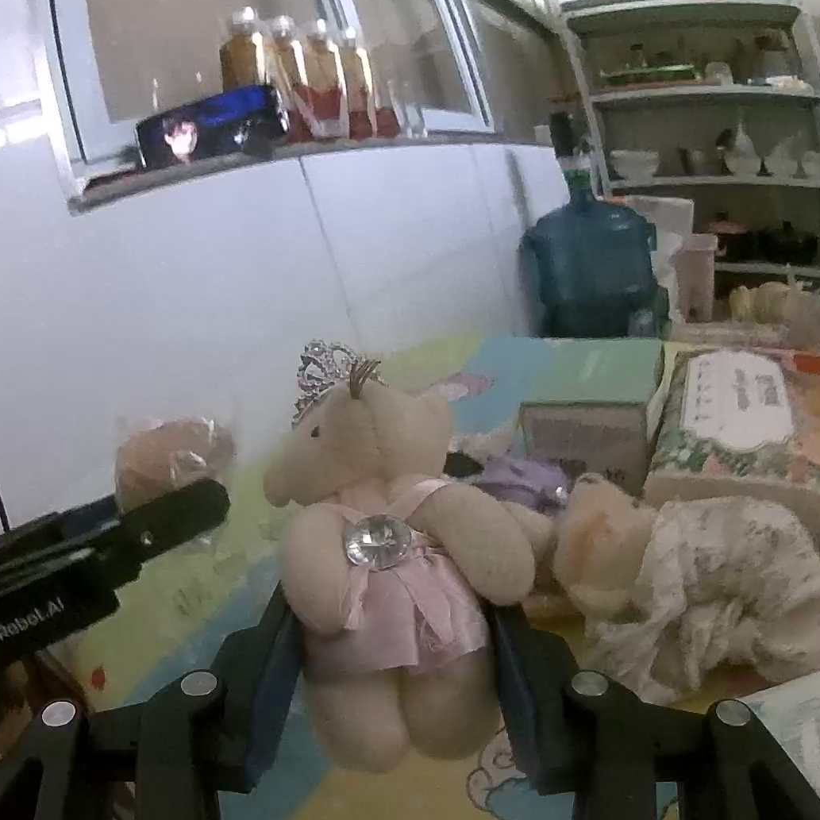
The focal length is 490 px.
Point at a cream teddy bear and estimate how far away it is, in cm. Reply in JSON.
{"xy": [383, 547], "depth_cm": 10.7}
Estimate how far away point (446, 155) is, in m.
0.689
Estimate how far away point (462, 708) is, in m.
0.093
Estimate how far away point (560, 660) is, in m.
0.082
